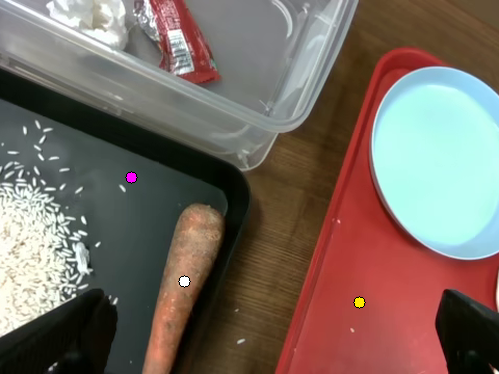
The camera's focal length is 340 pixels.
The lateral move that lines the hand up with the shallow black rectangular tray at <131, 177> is four inches left.
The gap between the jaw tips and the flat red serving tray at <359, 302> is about eight inches.
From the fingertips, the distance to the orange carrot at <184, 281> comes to six inches.
